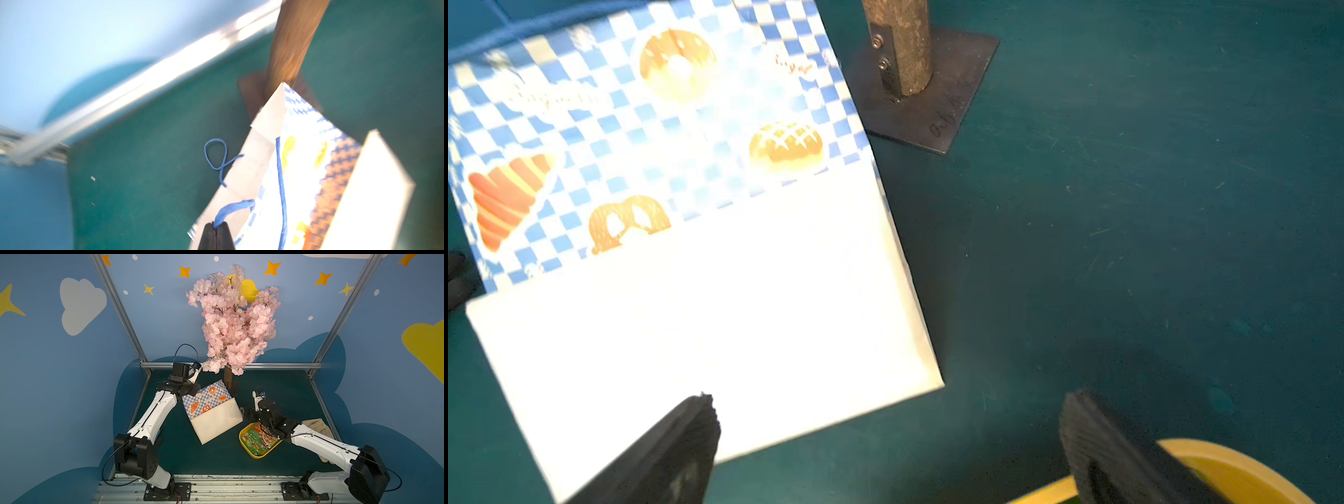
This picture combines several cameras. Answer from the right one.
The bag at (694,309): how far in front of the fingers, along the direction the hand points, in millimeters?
Something like 112 millimeters.
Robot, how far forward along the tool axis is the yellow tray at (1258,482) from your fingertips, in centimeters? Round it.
Something like 3 centimeters.
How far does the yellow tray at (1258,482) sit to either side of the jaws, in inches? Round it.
Roughly 6 inches to the right for the yellow tray at (1258,482).
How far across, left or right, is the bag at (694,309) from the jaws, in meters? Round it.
Best guess: 0.11 meters to the left.
